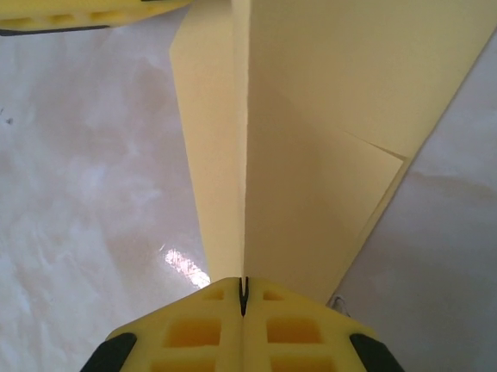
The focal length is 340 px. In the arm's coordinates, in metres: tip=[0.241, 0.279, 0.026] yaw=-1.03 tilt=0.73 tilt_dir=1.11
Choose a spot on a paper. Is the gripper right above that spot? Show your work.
Paper: at (364, 46)
Where the gripper would land: (267, 286)
Offset right in the image ~ 0.034 m
Offset up in the image ~ 0.073 m
Image right, in the arm's axes = (cos(yaw), sin(yaw)) = (cos(-1.03), sin(-1.03)) = (0.515, -0.857)
Image up, in the arm's axes = (-sin(yaw), cos(yaw)) = (0.857, 0.515)
Move = offset right * image right + offset up * image up = 0.034 * (0.515, -0.857) + 0.073 * (0.857, 0.515) = (0.080, 0.008) m
Target = tip + move = (0.241, 0.279) + (0.080, 0.008) = (0.321, 0.287) m
Distance to move = sqrt(0.080**2 + 0.008**2) = 0.080 m
Lined up (within 0.02 m)? 0.080 >= 0.02, so no
